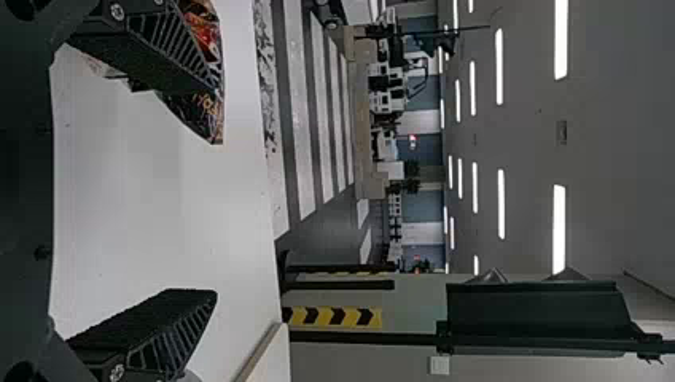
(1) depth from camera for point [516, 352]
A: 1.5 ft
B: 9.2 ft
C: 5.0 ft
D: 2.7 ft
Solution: C
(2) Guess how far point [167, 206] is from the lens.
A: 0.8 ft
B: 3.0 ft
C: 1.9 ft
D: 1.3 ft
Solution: D
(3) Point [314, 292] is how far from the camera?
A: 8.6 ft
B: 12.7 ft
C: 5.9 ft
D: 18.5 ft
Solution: A
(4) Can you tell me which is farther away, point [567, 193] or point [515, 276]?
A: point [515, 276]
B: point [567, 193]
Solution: B
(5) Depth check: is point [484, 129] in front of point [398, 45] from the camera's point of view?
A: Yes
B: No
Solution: A
